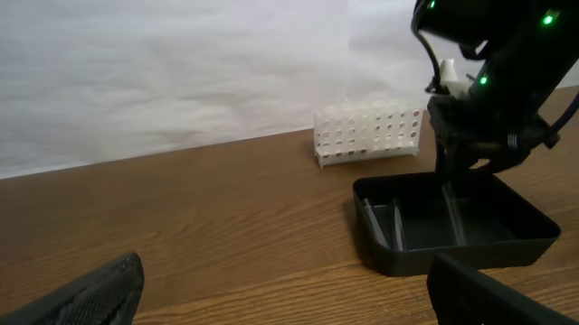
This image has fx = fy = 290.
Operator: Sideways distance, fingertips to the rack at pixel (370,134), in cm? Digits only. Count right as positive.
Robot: +13.4
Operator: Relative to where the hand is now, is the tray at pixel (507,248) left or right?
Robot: right
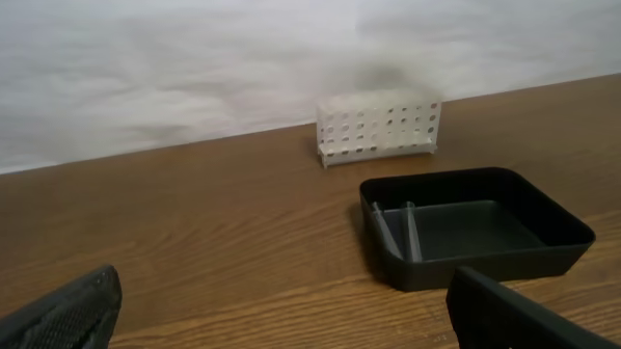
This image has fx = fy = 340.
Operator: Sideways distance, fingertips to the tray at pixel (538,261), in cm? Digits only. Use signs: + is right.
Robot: +22.0
